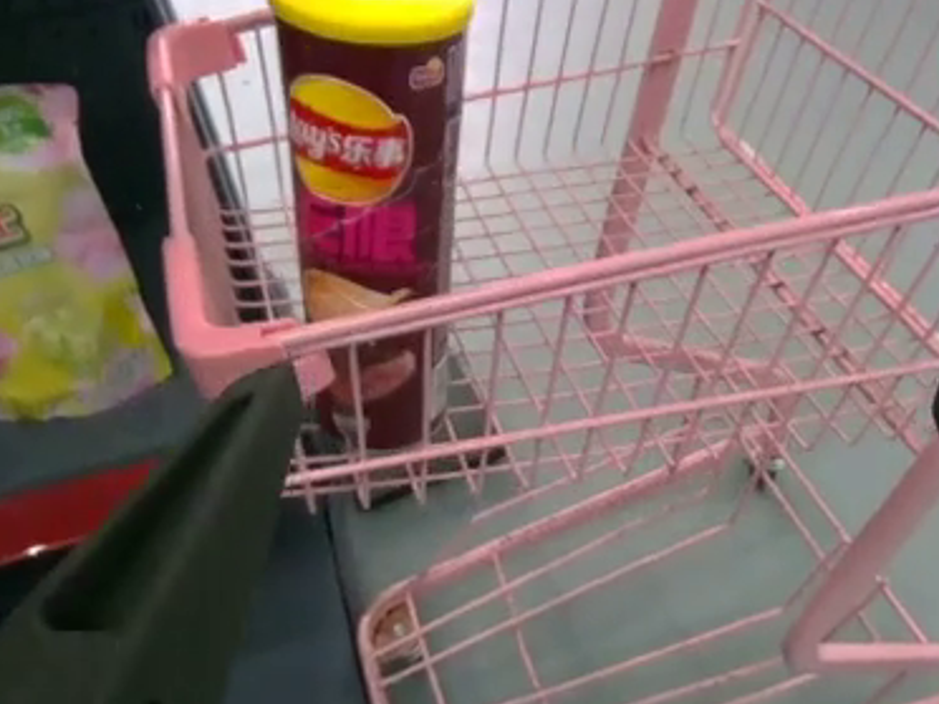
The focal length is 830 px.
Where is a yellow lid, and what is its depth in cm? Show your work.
Position in the image: (359, 3)
Edges: (273, 5), (470, 5)
Size in the image = 470 - 273 = 197 px
True size ≈ 6.3 cm
Distance = focal length * true size / size in the image = 830 * 6.3 / 197 = 26.5 cm
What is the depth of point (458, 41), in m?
0.282
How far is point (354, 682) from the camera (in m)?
0.845
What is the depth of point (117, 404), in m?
0.568
